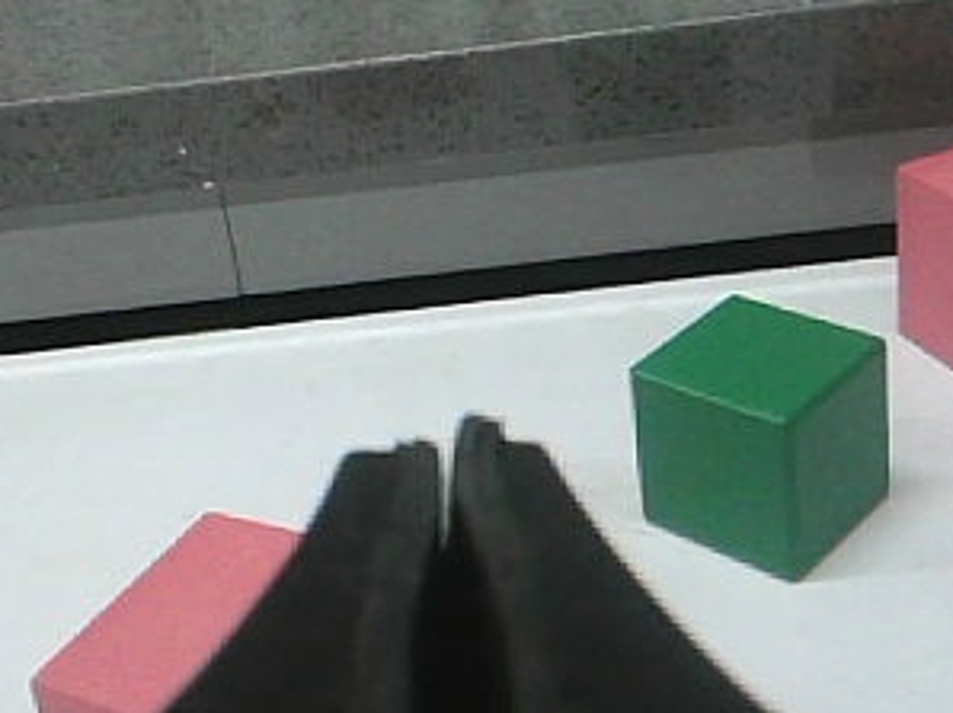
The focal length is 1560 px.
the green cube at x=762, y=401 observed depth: 15.5 inches.
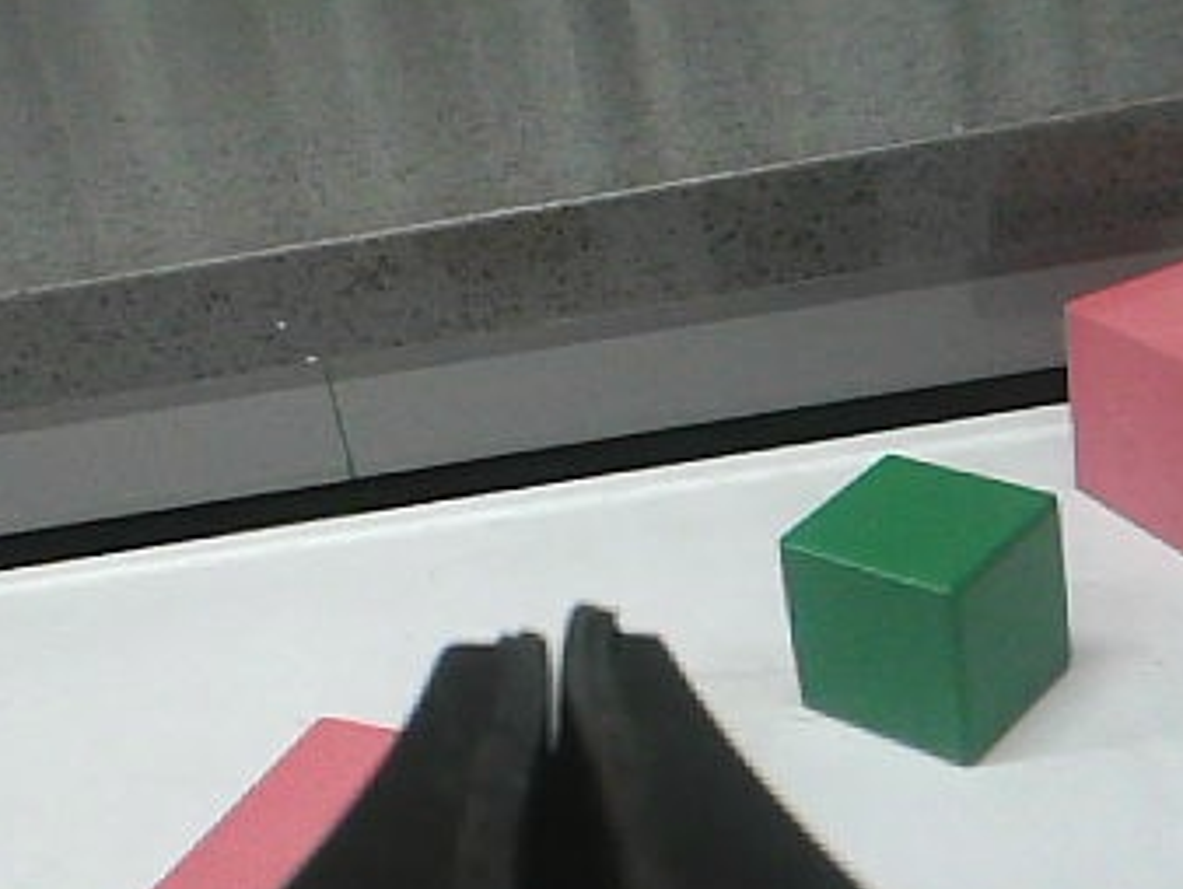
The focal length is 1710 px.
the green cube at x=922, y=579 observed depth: 15.4 inches.
